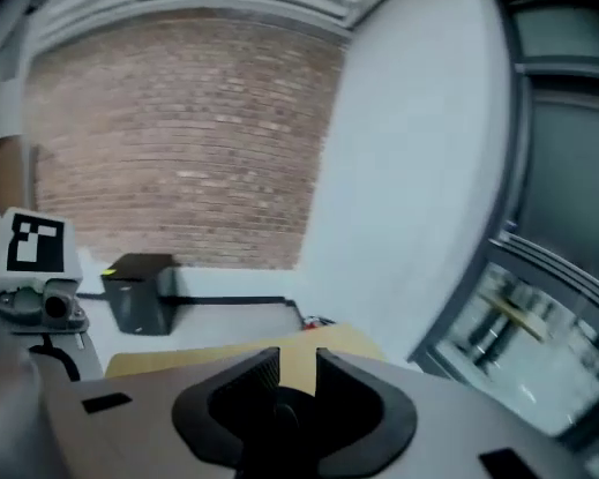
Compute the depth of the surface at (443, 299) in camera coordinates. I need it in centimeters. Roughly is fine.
59 centimeters.
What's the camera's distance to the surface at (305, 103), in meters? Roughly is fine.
1.19 meters.
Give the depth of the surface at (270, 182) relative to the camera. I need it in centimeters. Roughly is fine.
134 centimeters.
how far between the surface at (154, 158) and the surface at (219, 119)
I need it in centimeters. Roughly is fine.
54 centimeters.
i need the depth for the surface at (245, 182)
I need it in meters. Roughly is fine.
1.27 meters.
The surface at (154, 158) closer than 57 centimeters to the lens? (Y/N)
N.
